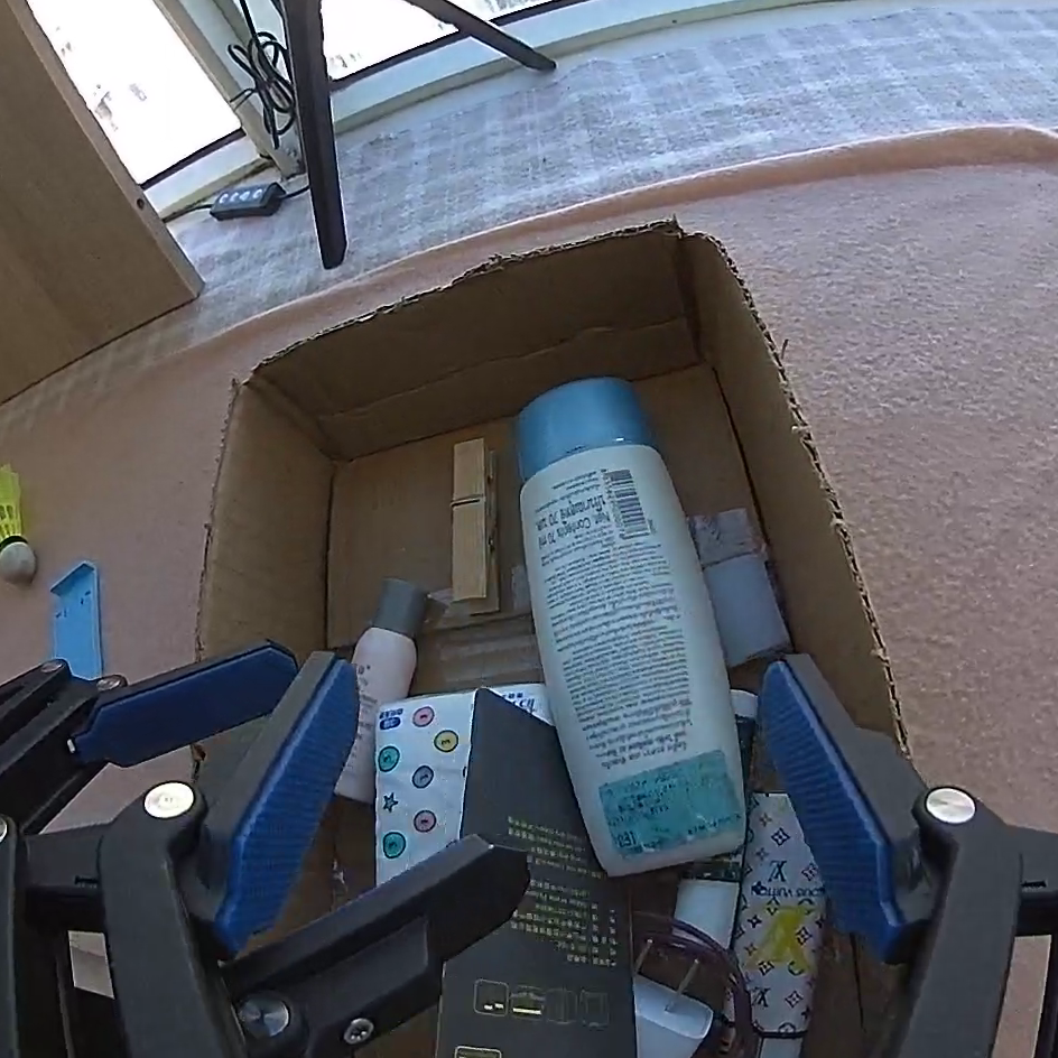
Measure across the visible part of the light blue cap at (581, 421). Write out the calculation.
Actual size ≈ 3.9 cm
Endpoints: (517, 440), (639, 406)
Apparent size = √((639 − 517)² + (440 − 406)²) = 127 px
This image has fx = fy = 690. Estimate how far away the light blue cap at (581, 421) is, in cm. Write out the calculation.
Distance from the camera = focal length × actual size ÷ apparent size = 690 × 3.9 ÷ 127 = 21.2 cm
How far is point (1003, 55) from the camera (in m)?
0.293
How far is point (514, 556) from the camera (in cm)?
22.9
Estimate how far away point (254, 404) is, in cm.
22.8
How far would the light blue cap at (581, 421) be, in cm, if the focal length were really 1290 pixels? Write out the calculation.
Distance from the camera = focal length × actual size ÷ apparent size = 1290 × 3.9 ÷ 127 = 39.6 cm
